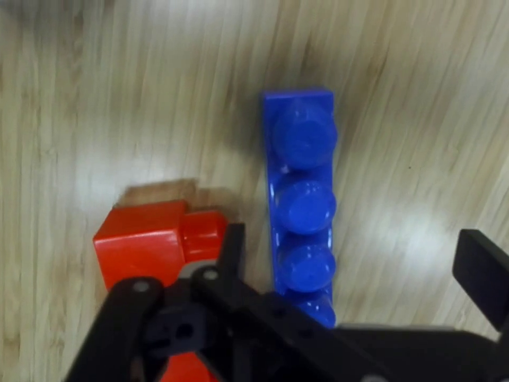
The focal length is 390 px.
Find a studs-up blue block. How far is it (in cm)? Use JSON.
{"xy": [300, 131], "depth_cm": 15.3}
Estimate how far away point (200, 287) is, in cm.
10.9
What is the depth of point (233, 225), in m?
0.15
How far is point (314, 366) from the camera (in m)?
0.07
